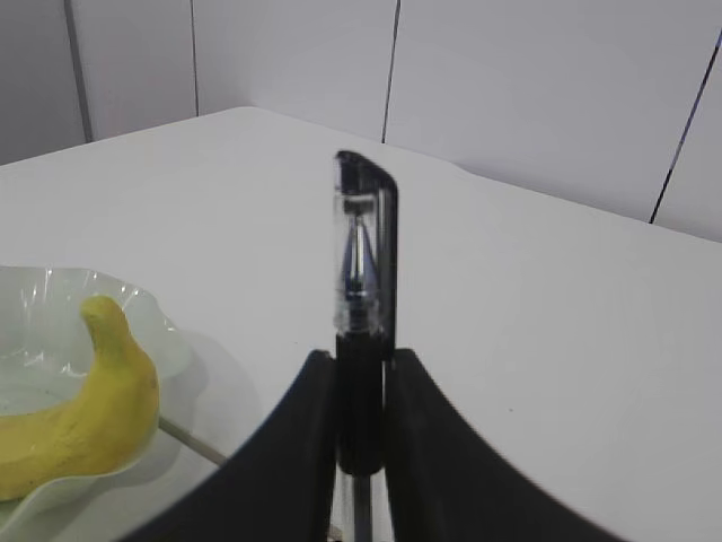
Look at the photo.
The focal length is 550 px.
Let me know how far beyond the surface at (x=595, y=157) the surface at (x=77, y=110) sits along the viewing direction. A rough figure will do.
about 562 mm
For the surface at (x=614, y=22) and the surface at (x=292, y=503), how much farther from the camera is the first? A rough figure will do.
about 595 mm
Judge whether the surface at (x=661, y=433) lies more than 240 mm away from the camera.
yep
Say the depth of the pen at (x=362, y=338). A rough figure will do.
about 111 mm
